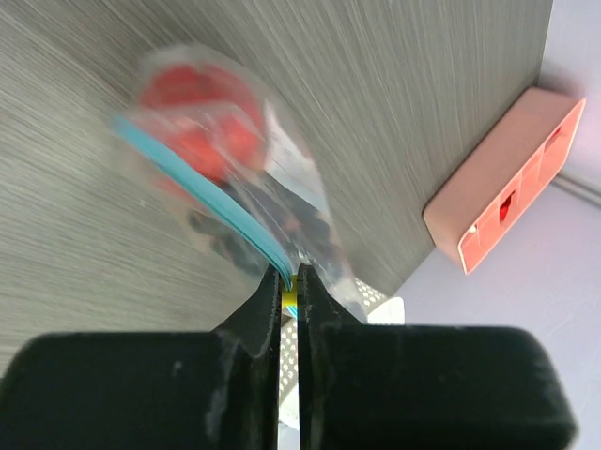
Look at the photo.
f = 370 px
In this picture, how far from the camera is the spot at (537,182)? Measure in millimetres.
736
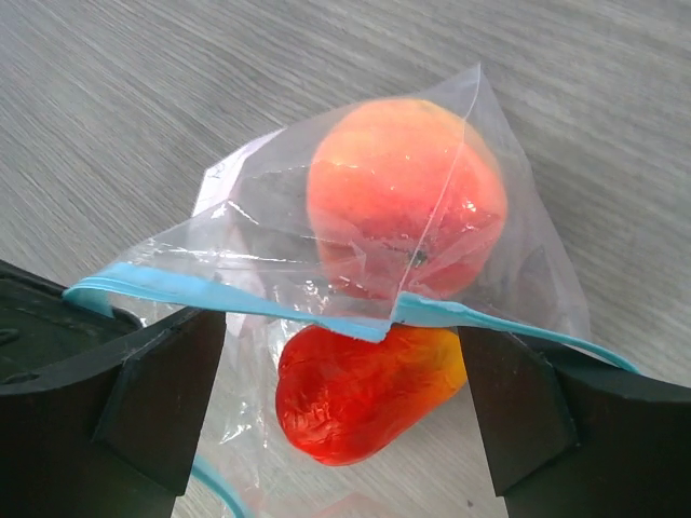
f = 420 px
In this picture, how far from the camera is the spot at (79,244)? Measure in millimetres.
298
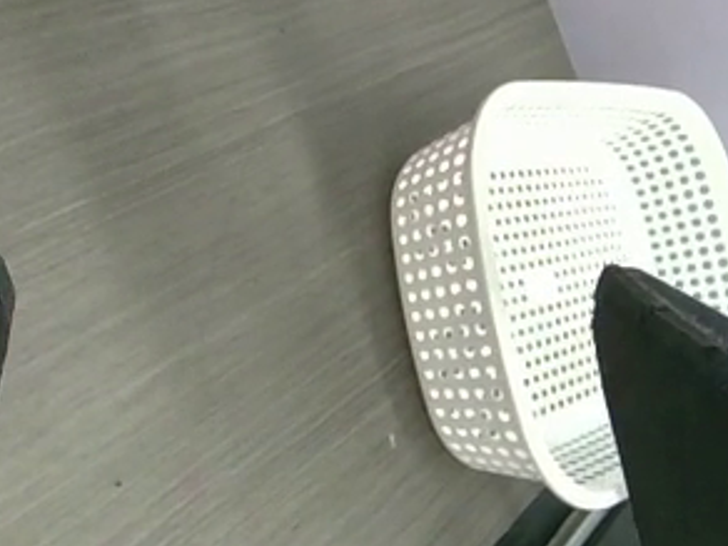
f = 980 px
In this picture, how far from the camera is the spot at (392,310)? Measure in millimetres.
577
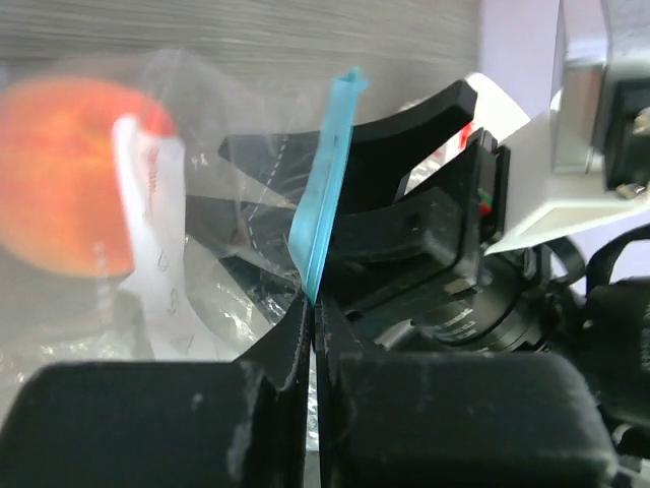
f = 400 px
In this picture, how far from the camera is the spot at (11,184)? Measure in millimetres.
179
